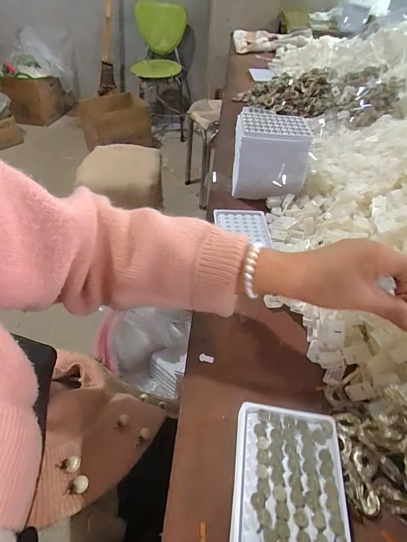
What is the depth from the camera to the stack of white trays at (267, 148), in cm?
57.3
